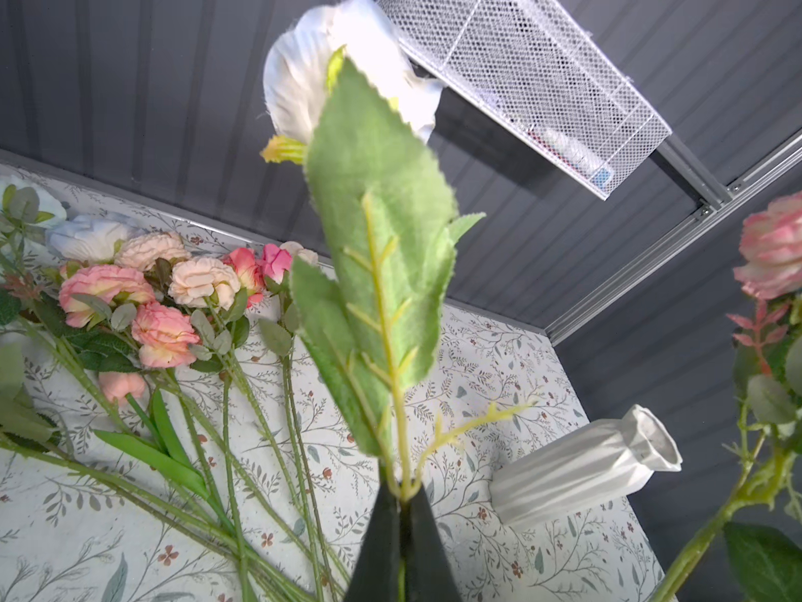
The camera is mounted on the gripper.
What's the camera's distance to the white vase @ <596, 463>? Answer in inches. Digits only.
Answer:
15.7
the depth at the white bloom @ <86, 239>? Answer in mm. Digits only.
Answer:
370
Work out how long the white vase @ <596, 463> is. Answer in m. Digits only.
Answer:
0.246
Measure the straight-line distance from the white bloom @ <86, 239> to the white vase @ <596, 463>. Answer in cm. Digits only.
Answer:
62.1
